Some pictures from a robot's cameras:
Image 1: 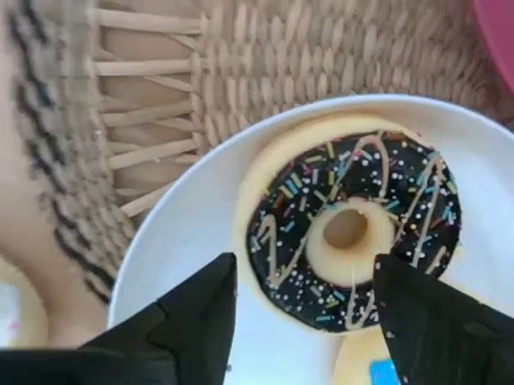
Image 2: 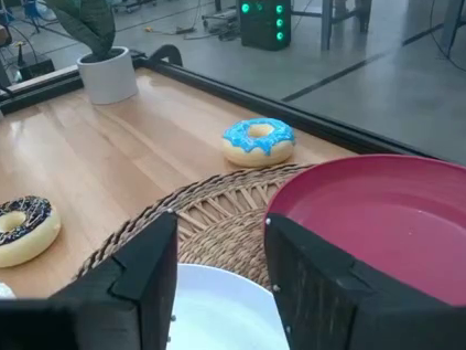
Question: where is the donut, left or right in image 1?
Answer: right

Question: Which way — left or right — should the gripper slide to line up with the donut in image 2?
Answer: left

